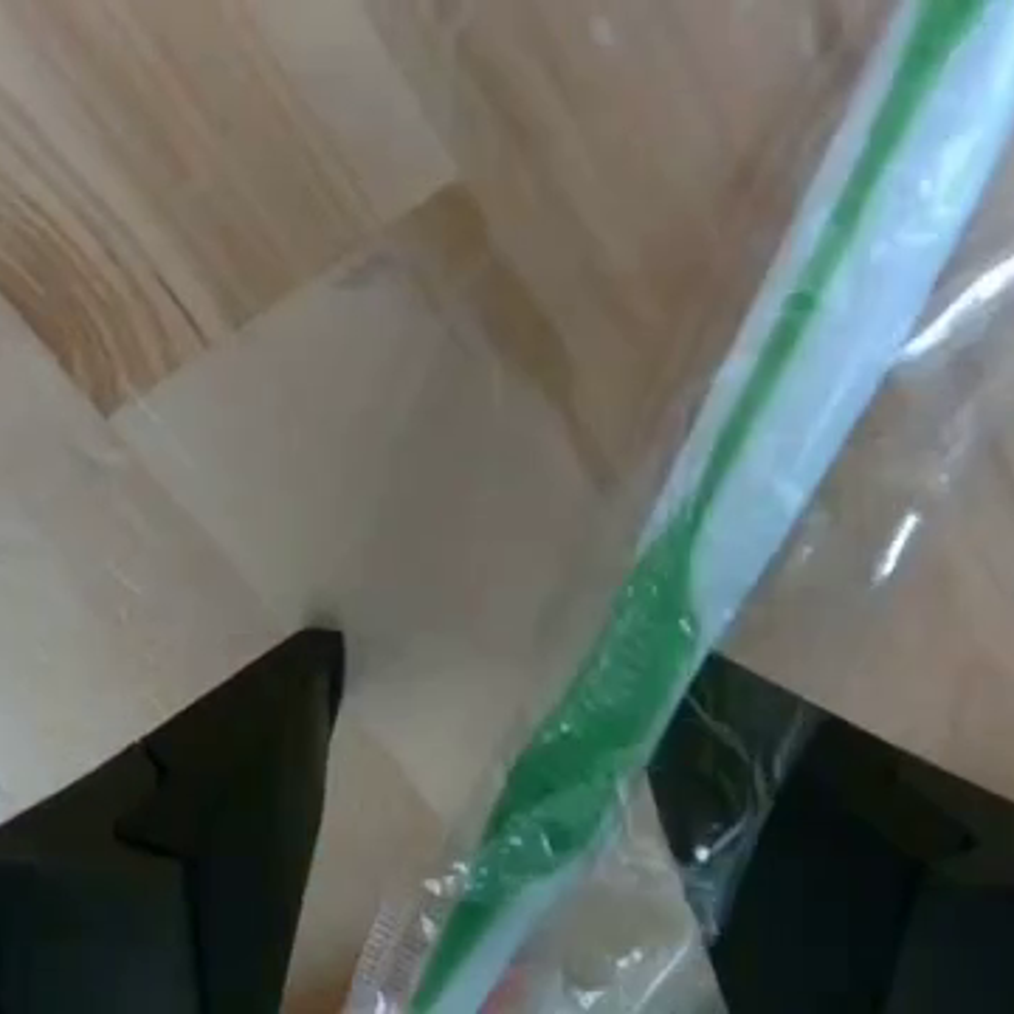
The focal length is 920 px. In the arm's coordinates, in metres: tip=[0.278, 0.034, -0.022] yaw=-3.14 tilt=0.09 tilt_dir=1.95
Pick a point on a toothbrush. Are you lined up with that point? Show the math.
Toothbrush: pixel (956, 60)
Where the gripper would land: (489, 667)
Gap right in the picture ~ 0.033 m
Gap up in the picture ~ 0.065 m
Picture right, in the arm's axes = (cos(yaw), sin(yaw)) = (cos(-3.14), sin(-3.14)) = (-1.000, -0.002)
Picture up, in the arm's axes = (-sin(yaw), cos(yaw)) = (0.002, -1.000)
Move = gap right * picture right + gap up * picture up = 0.033 * (-1.000, -0.002) + 0.065 * (0.002, -1.000) = (-0.033, -0.065) m
Goal = tip + move = (0.278, 0.034) + (-0.033, -0.065) = (0.245, -0.031) m
Distance to move = sqrt((-0.033)**2 + (-0.065)**2) = 0.073 m
Lined up (within 0.02 m)? 0.073 >= 0.02, so no
